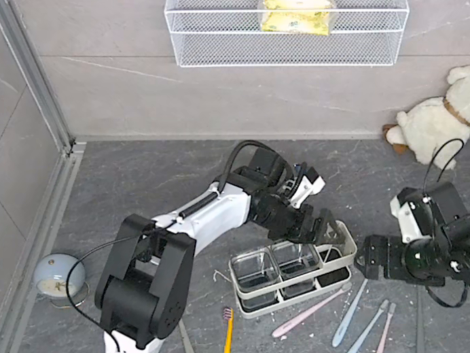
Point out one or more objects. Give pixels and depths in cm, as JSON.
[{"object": "yellow packet in basket", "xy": [293, 8], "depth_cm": 89.1}, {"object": "grey-green toothbrush", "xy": [189, 346], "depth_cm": 89.4}]
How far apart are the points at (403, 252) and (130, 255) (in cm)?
39.3
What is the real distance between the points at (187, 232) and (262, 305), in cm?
38.1
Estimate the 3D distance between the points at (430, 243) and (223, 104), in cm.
67.3
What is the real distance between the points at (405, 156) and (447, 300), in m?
0.367
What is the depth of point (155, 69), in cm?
111.4
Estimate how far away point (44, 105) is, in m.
1.145
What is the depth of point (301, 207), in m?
0.883
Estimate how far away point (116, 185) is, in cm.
114.2
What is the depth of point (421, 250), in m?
0.700
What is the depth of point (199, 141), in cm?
123.6
